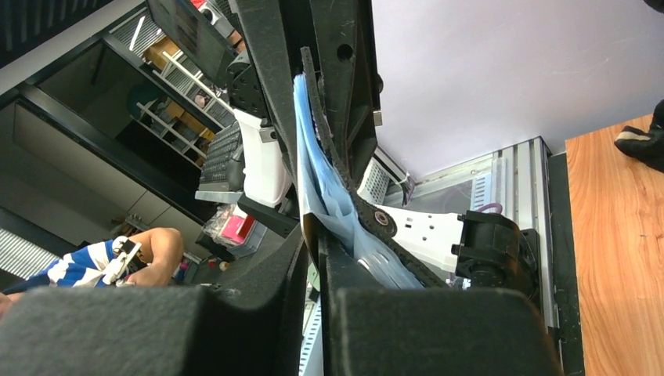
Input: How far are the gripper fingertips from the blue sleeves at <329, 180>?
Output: 1.9 inches
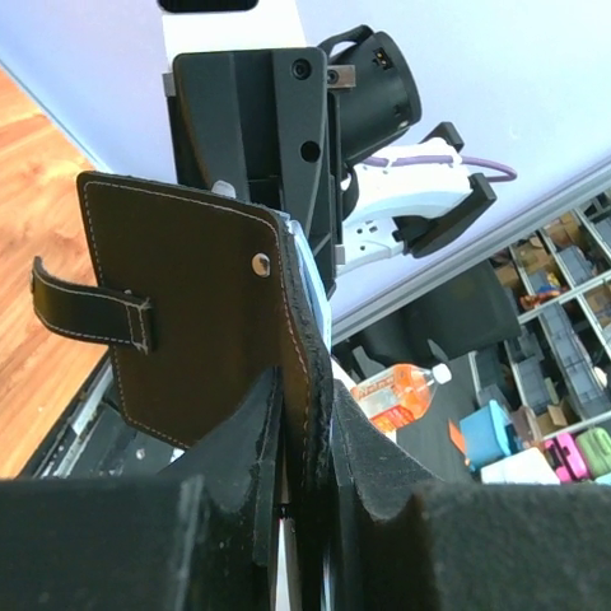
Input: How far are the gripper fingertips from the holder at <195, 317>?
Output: 1.6 inches
